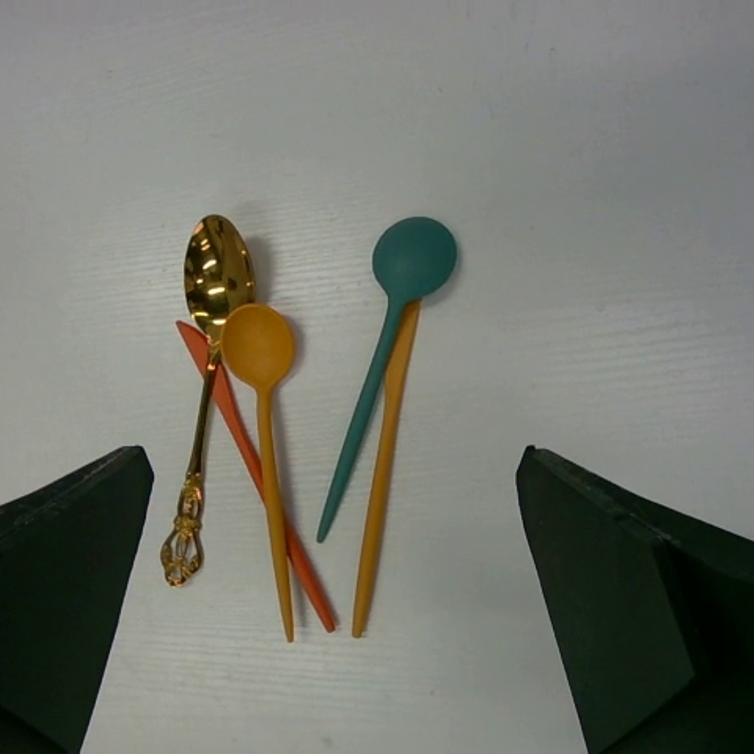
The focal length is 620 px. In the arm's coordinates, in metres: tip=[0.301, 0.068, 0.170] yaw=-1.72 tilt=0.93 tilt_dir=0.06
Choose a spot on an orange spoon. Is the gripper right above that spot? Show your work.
Orange spoon: pixel (259, 349)
Spot straight below the gripper: (424, 431)
Error right in the image ~ -0.084 m
Error up in the image ~ 0.043 m
Image right, in the arm's axes = (cos(yaw), sin(yaw)) = (cos(-1.72), sin(-1.72)) = (-0.149, -0.989)
Image up, in the arm's axes = (-sin(yaw), cos(yaw)) = (0.989, -0.149)
Move = error right * image right + error up * image up = -0.084 * (-0.149, -0.989) + 0.043 * (0.989, -0.149) = (0.055, 0.077) m
Goal = tip + move = (0.301, 0.068) + (0.055, 0.077) = (0.356, 0.145) m
Distance to move = sqrt(0.055**2 + 0.077**2) = 0.095 m
Lined up (within 0.02 m)? 0.095 >= 0.02, so no
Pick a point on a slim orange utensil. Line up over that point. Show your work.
Slim orange utensil: pixel (395, 373)
Spot straight below the gripper: (424, 431)
Error right in the image ~ -0.014 m
Error up in the image ~ 0.029 m
Image right, in the arm's axes = (cos(yaw), sin(yaw)) = (cos(-1.72), sin(-1.72)) = (-0.149, -0.989)
Image up, in the arm's axes = (-sin(yaw), cos(yaw)) = (0.989, -0.149)
Move = error right * image right + error up * image up = -0.014 * (-0.149, -0.989) + 0.029 * (0.989, -0.149) = (0.031, 0.010) m
Goal = tip + move = (0.301, 0.068) + (0.031, 0.010) = (0.332, 0.078) m
Distance to move = sqrt(0.031**2 + 0.010**2) = 0.033 m
Already lined up (within 0.02 m)? 0.033 >= 0.02, so no
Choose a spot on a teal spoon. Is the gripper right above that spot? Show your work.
Teal spoon: pixel (417, 250)
Spot straight below the gripper: (424, 431)
Error right in the image ~ -0.001 m
Error up in the image ~ 0.090 m
Image right, in the arm's axes = (cos(yaw), sin(yaw)) = (cos(-1.72), sin(-1.72)) = (-0.149, -0.989)
Image up, in the arm's axes = (-sin(yaw), cos(yaw)) = (0.989, -0.149)
Move = error right * image right + error up * image up = -0.001 * (-0.149, -0.989) + 0.090 * (0.989, -0.149) = (0.089, -0.012) m
Goal = tip + move = (0.301, 0.068) + (0.089, -0.012) = (0.390, 0.056) m
Distance to move = sqrt(0.089**2 + (-0.012)**2) = 0.090 m
Lined up (within 0.02 m)? 0.090 >= 0.02, so no
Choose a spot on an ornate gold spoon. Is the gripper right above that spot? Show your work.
Ornate gold spoon: pixel (217, 259)
Spot straight below the gripper: (424, 431)
Error right in the image ~ -0.100 m
Error up in the image ~ 0.088 m
Image right, in the arm's axes = (cos(yaw), sin(yaw)) = (cos(-1.72), sin(-1.72)) = (-0.149, -0.989)
Image up, in the arm's axes = (-sin(yaw), cos(yaw)) = (0.989, -0.149)
Move = error right * image right + error up * image up = -0.100 * (-0.149, -0.989) + 0.088 * (0.989, -0.149) = (0.102, 0.086) m
Goal = tip + move = (0.301, 0.068) + (0.102, 0.086) = (0.403, 0.154) m
Distance to move = sqrt(0.102**2 + 0.086**2) = 0.133 m
Lined up (within 0.02 m)? 0.133 >= 0.02, so no
